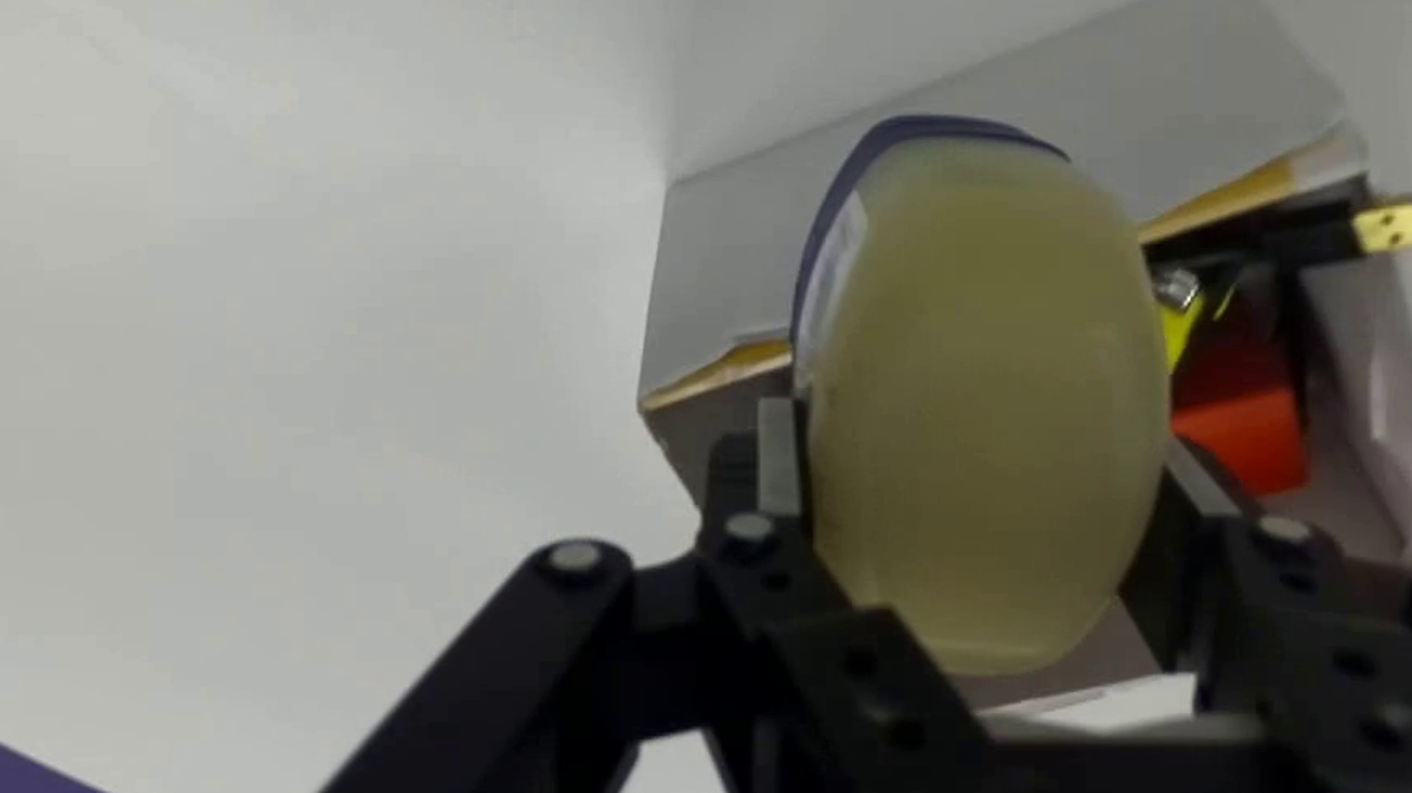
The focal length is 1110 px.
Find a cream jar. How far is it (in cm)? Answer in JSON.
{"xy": [994, 368], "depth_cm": 13.8}
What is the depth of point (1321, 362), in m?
0.357
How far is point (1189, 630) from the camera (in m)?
0.137
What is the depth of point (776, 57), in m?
0.324
